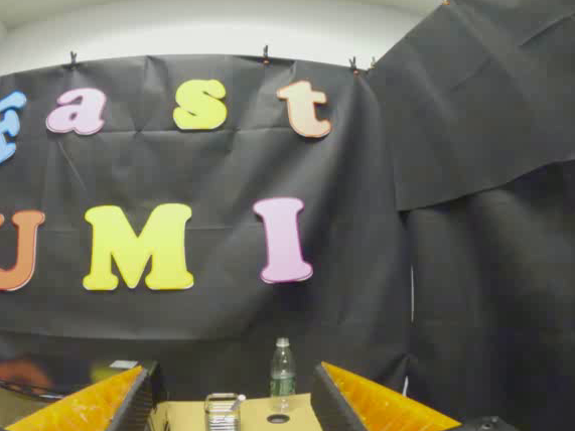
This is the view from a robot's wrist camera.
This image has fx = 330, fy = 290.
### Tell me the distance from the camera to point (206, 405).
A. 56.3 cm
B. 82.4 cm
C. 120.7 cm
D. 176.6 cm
A

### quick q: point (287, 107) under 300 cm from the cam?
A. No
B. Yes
B

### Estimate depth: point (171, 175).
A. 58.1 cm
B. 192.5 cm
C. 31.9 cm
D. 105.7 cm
D

